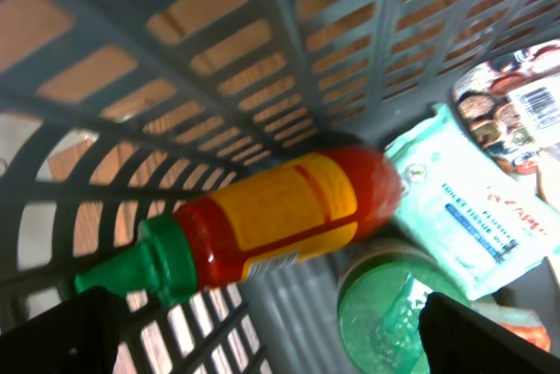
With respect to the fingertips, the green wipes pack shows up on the right side of the frame.
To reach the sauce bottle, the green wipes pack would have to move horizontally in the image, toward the left.
